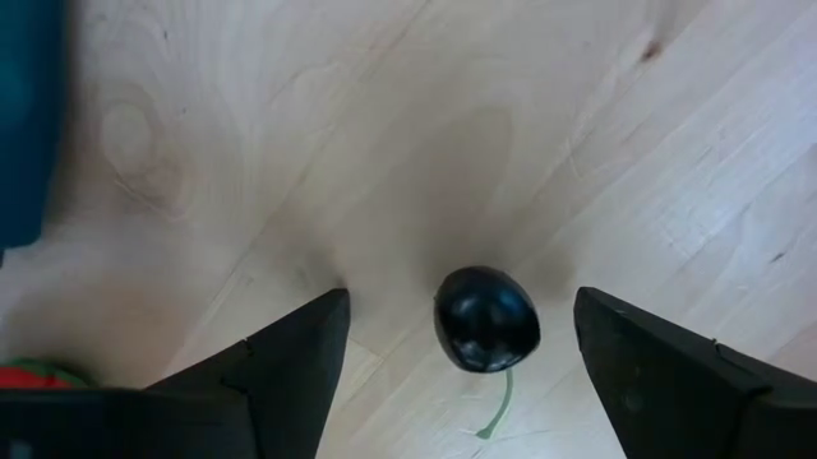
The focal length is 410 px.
how much left or right till im lined up with the small dark berry

0.3 inches to the right

please estimate depth for the small dark berry

3.8 inches

